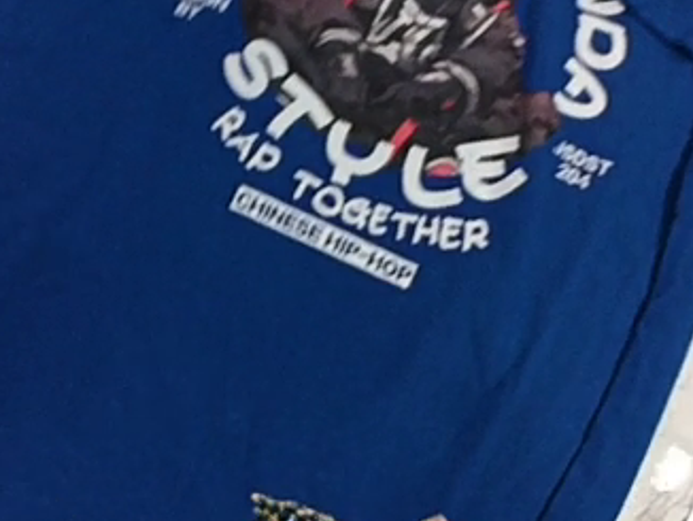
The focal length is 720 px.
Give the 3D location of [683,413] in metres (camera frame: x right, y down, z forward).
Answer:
(0.169, 0.079, 0.334)

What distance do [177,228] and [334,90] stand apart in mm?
102

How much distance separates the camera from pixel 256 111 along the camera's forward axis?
34.8cm

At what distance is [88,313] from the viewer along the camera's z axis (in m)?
0.339

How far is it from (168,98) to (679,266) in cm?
26.8

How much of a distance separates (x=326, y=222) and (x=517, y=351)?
110mm

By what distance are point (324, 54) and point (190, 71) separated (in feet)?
0.223

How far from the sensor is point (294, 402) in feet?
1.098

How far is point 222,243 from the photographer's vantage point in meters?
0.342

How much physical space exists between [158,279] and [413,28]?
17.7 centimetres

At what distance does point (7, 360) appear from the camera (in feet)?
1.103

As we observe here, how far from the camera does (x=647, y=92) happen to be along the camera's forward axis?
34.8 centimetres

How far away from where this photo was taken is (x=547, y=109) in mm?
341

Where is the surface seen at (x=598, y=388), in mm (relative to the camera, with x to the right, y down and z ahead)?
(122, 63, 334)

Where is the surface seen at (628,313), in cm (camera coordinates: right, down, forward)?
(13.8, 2.7, 33.7)

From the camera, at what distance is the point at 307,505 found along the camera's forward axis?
0.329 m

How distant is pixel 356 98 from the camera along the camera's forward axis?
349 millimetres

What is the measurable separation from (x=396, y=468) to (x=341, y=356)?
5.9 cm
